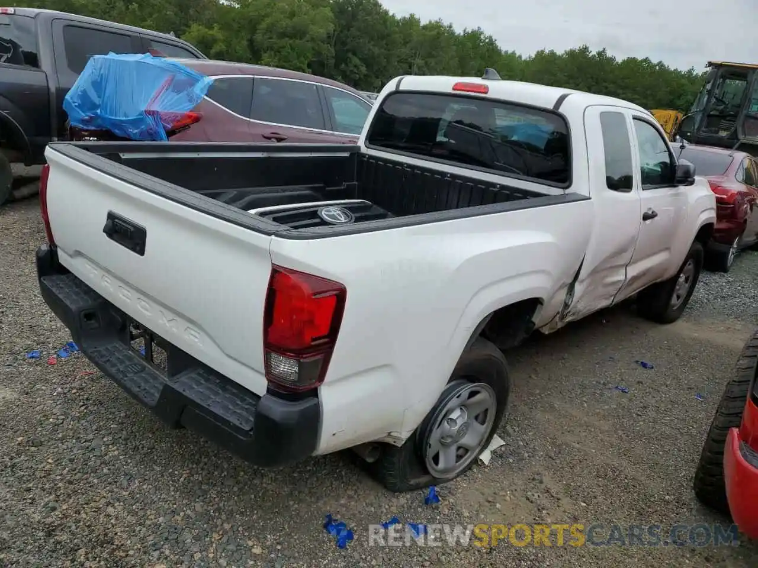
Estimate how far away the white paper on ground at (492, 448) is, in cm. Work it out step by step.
Opposite edges: (501, 438), (480, 463)
Real size ≈ 17.9 cm
Size in pixels = √((501 - 480)² + (463 - 438)²) = 33 px
Focal length ≈ 600 px
Distance = focal length · real size / size in pixels = 600 · 17.9 / 33 = 325.5 cm
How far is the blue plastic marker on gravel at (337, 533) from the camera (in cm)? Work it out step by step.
Opposite edges: (326, 515), (350, 542)
Real size ≈ 15.6 cm
Size in pixels = √((350 - 326)² + (542 - 515)²) = 36 px
Distance = focal length · real size / size in pixels = 600 · 15.6 / 36 = 260.0 cm
